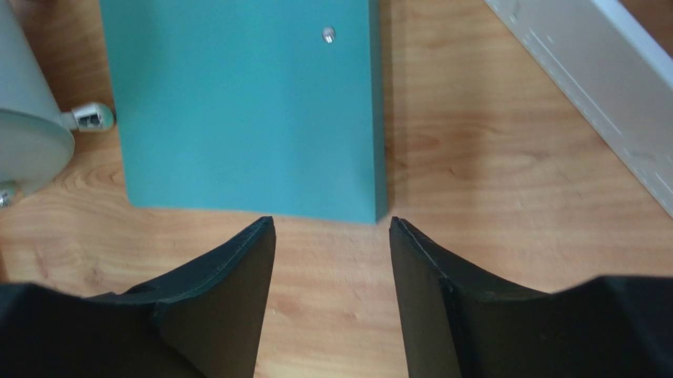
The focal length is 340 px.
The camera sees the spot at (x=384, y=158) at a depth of 20.6 cm.
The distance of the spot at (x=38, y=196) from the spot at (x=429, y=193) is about 40.6 cm.
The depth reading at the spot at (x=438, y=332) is 8.0 cm.
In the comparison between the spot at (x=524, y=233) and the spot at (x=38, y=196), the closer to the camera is the spot at (x=524, y=233).
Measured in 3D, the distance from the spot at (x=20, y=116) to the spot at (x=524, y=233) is 31.2 cm.
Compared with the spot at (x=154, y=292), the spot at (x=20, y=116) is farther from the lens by 14.0 cm.
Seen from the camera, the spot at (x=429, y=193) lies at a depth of 20.3 cm.
